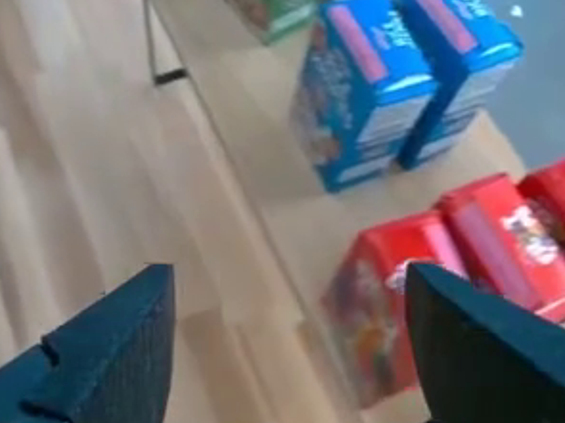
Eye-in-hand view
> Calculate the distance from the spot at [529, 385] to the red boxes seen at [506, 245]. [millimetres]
243 mm.
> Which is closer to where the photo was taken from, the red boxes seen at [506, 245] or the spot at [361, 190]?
The red boxes seen at [506, 245].
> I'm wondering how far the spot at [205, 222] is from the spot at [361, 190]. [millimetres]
189 mm.
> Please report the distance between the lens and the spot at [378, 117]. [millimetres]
351 mm.
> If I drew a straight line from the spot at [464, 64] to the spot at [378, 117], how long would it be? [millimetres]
56 mm.
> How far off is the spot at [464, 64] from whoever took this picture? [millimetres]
349 mm.
